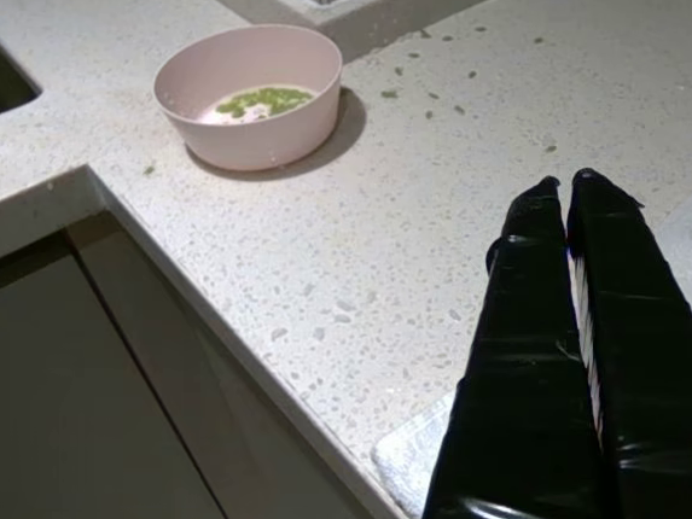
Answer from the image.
- proximity winner the spot at x=339, y=295 vs the spot at x=253, y=95: spot at x=339, y=295
- proximity winner the spot at x=105, y=52 vs the spot at x=594, y=70: spot at x=594, y=70
- proximity winner the spot at x=65, y=309 vs the spot at x=518, y=115: spot at x=518, y=115
- the spot at x=87, y=109 depth (from camera) (cm): 60
